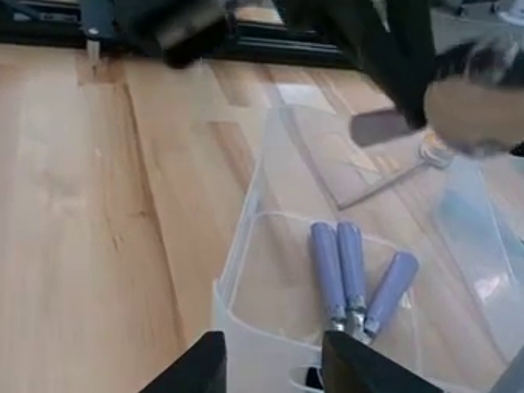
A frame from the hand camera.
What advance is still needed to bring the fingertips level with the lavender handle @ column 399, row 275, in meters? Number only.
0.218
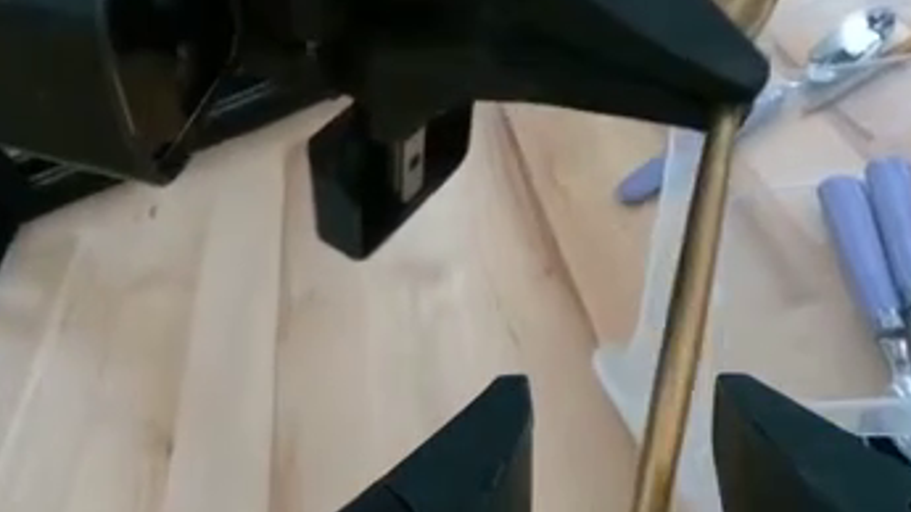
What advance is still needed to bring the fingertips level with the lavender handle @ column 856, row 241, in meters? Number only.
0.201
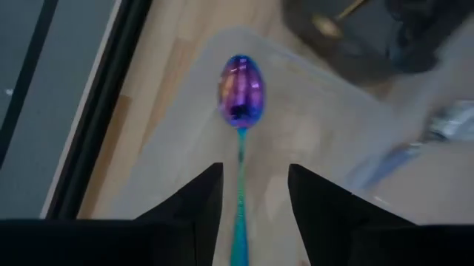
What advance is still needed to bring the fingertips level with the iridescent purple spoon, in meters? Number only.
0.101
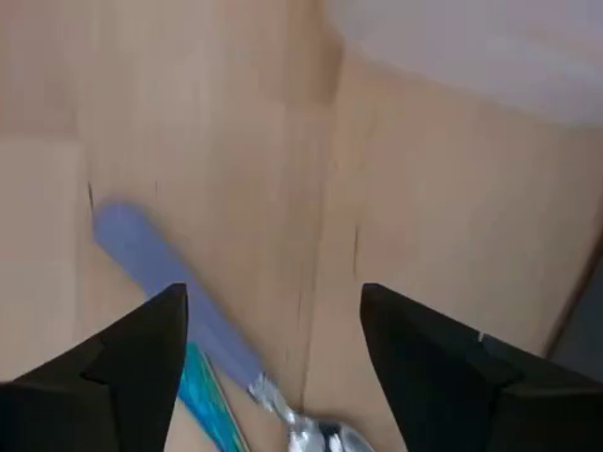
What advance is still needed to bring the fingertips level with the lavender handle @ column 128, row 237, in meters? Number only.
0.039
